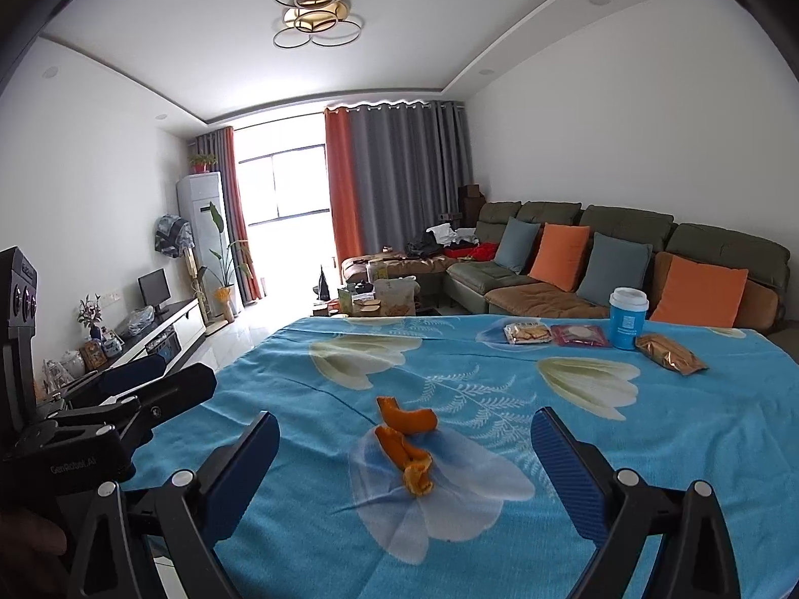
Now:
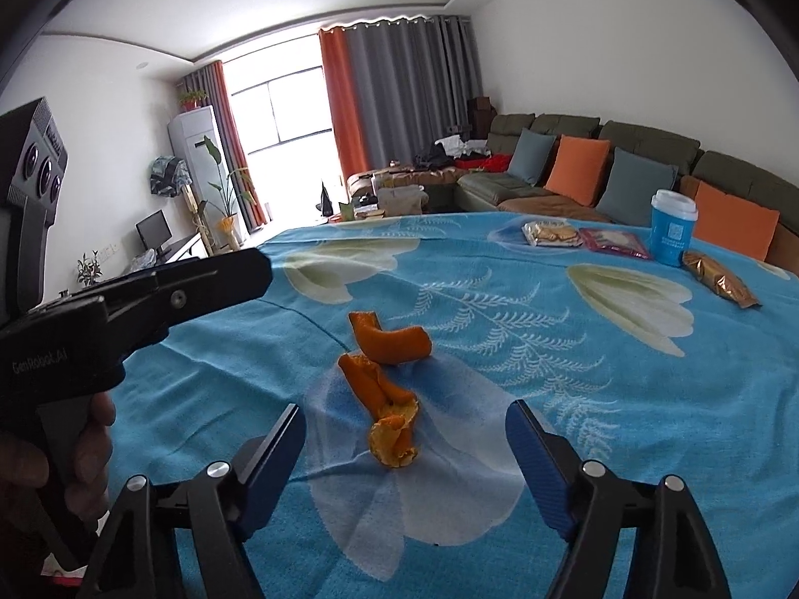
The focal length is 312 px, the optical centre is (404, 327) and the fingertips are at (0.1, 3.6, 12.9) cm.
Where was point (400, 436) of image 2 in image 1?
[421, 476]
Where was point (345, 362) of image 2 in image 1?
[379, 431]
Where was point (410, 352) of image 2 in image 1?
[422, 426]
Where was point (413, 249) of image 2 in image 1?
[416, 347]
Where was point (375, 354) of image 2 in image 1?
[397, 427]
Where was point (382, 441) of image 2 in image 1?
[411, 478]
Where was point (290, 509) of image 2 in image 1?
[344, 527]
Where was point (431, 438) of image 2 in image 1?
[440, 479]
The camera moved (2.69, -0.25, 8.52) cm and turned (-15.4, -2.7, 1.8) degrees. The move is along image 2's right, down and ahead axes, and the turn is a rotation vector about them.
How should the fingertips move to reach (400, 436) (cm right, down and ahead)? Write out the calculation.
Same point in image 1: (421, 476)
Lens distortion: too large to triangulate
Depth ~ 13.8 cm
Right of the camera ~ -0.2 cm
Down from the camera ~ 5.0 cm
From the fingertips = (right, down, depth) - fingertips = (-0.2, 5.0, 13.8) - (0.1, 3.6, 12.9) = (-0.3, 1.4, 0.9) cm
Between the fingers? maybe
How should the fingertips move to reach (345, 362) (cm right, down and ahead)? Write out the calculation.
Same point in image 1: (379, 431)
Lens distortion: small
With the camera's turn undone = (379, 431) rotated by (15.4, 2.7, -1.8) degrees = (397, 344)
Parallax in x = 397 - 345 = 52 px
Pixels from centre = 397 - 404 = -7 px
Depth = (focal length * move right - pixels from centre * move ahead) / parallax = (312 * 2.69 - (-7) * 8.52) / 52 = (839.28 - (-59.64)) / 52 = 898.92 / 52 = 17.3 cm
Right of the camera = (x - centre x) * depth / focal length = (345 - 404) * 17.3 / 312 = -3.3 cm
Down from the camera = (y - centre y) * depth / focal length = (362 - 327) * 17.3 / 312 = 1.9 cm
From the fingertips = (right, down, depth) - fingertips = (-3.3, 1.9, 17.3) - (0.1, 3.6, 12.9) = (-3.4, -1.7, 4.4) cm
Between the fingers? no
